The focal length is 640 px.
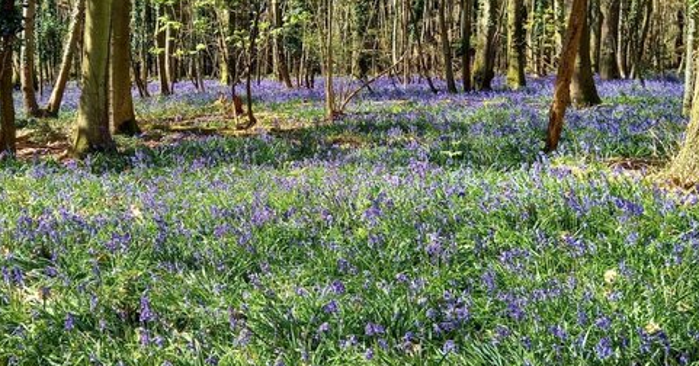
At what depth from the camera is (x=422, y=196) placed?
5750 millimetres

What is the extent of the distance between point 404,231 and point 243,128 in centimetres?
823

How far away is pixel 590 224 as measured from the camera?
190 inches

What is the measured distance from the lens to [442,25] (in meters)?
17.7

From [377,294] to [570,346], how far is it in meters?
1.17

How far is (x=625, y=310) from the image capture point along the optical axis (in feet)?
11.0

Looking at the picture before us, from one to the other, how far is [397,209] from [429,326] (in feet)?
6.27

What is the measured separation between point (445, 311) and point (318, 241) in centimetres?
147

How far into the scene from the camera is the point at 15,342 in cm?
333

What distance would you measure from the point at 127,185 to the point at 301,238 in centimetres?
293

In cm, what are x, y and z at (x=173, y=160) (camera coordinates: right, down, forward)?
(-245, -31, 868)

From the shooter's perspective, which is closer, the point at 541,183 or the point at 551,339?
the point at 551,339

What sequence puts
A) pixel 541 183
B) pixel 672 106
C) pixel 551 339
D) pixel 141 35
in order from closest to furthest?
pixel 551 339, pixel 541 183, pixel 672 106, pixel 141 35

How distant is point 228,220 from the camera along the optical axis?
536 centimetres

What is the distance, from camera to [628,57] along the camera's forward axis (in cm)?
3098

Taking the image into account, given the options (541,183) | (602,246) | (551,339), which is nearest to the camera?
(551,339)

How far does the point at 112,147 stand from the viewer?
9.36 metres

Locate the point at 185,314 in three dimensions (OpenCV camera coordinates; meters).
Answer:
(-0.97, 0.77, 3.69)

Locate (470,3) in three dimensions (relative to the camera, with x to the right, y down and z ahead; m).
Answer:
(3.21, -4.84, 17.42)

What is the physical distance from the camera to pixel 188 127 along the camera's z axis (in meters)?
12.9

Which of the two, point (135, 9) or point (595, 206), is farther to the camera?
point (135, 9)

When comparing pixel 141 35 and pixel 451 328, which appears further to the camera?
pixel 141 35

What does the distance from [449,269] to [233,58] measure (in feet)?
38.3
